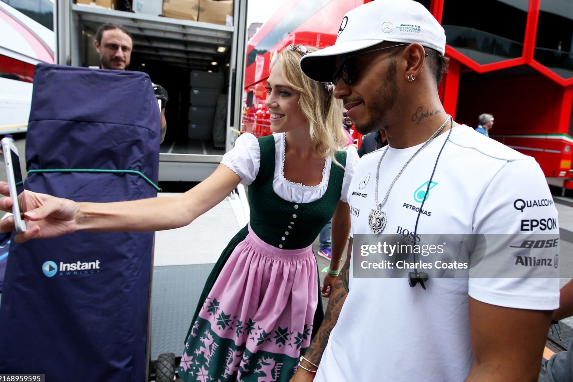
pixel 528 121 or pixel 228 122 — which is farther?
pixel 528 121

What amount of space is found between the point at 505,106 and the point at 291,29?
727cm

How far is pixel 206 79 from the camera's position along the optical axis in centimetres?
798

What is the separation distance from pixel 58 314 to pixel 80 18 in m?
4.67

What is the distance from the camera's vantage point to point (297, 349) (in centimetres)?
174

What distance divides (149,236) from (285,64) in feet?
3.41

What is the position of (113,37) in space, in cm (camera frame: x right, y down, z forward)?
(-156, -138, 342)

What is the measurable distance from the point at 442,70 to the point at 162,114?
8.13ft

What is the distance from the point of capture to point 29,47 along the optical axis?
11.3m

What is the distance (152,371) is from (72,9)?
4.61 metres

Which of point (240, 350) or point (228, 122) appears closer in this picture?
point (240, 350)

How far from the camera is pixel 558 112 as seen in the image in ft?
33.3

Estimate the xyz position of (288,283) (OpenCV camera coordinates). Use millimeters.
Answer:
(11, 433, 1771)

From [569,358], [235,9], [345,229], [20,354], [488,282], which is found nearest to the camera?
[488,282]

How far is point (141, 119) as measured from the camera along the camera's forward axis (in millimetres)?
1651

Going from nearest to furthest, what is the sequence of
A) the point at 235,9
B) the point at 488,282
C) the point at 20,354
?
the point at 488,282 → the point at 20,354 → the point at 235,9

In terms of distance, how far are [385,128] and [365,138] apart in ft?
13.9

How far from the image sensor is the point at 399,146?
109cm

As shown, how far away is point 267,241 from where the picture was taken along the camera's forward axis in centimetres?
178

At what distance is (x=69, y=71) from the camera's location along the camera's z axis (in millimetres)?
1559

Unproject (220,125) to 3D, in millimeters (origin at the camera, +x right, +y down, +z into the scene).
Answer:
(-1382, -1369, 7959)

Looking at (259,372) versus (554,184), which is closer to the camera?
(259,372)

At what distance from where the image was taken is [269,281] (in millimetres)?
1764
